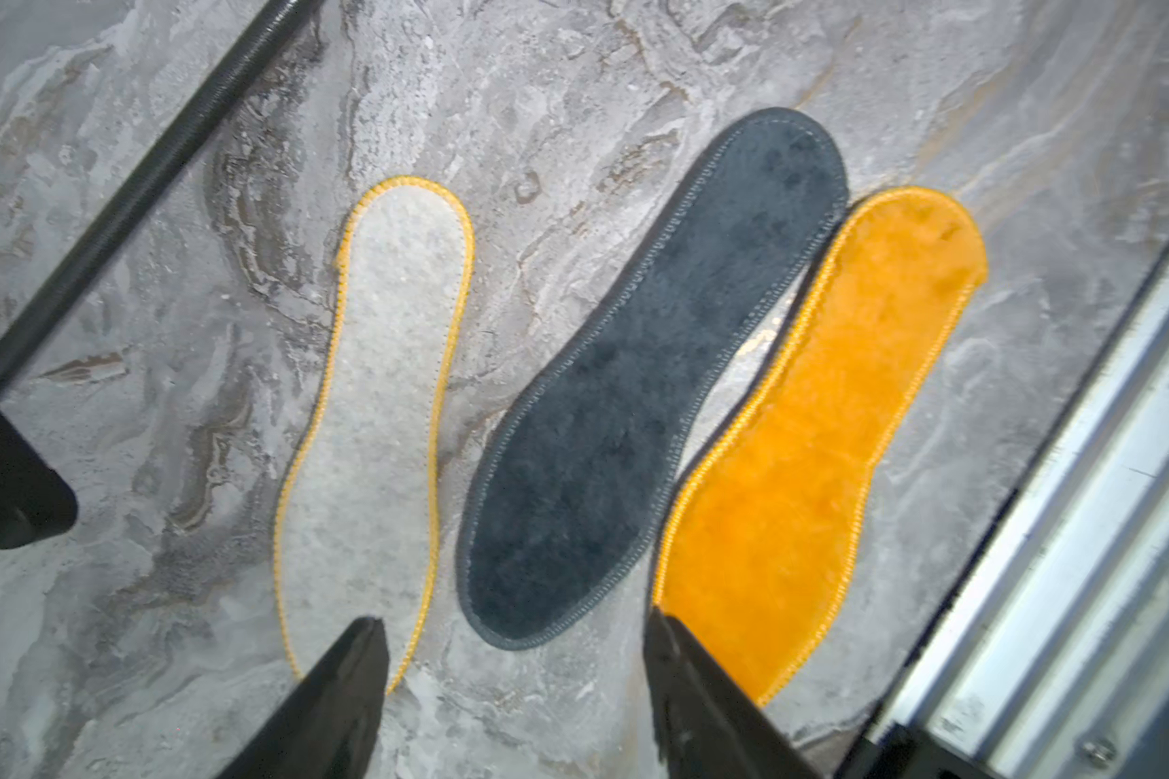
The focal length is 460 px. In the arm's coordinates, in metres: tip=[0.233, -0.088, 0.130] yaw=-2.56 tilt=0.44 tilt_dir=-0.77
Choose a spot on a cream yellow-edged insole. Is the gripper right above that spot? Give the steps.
Cream yellow-edged insole: pixel (358, 499)
Spot straight below the gripper: (545, 489)
Gap right in the image ≈ -0.092 m
Gap up in the image ≈ -0.008 m
Image right, in the arm's axes = (cos(yaw), sin(yaw)) = (cos(-2.56), sin(-2.56)) = (-0.836, -0.549)
Image up, in the arm's axes = (-sin(yaw), cos(yaw)) = (0.549, -0.836)
Move = gap right * image right + gap up * image up = -0.092 * (-0.836, -0.549) + (-0.008) * (0.549, -0.836) = (0.073, 0.057) m
Goal = tip + move = (0.233, -0.088) + (0.073, 0.057) = (0.306, -0.031) m
Length of the move = sqrt(0.073^2 + 0.057^2) = 0.093 m
Lined up (within 0.02 m)? 0.093 >= 0.02, so no
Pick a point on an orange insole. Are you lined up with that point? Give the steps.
Orange insole: pixel (761, 528)
Spot straight below the gripper: (545, 489)
Gap right in the image ≈ 0.096 m
Gap up in the image ≈ -0.014 m
Image right, in the arm's axes = (cos(yaw), sin(yaw)) = (cos(-2.56), sin(-2.56)) = (-0.836, -0.549)
Image up, in the arm's axes = (-sin(yaw), cos(yaw)) = (0.549, -0.836)
Move = gap right * image right + gap up * image up = 0.096 * (-0.836, -0.549) + (-0.014) * (0.549, -0.836) = (-0.088, -0.041) m
Goal = tip + move = (0.233, -0.088) + (-0.088, -0.041) = (0.145, -0.129) m
Length of the move = sqrt((-0.088)^2 + (-0.041)^2) = 0.097 m
Lined up (within 0.02 m)? 0.097 >= 0.02, so no
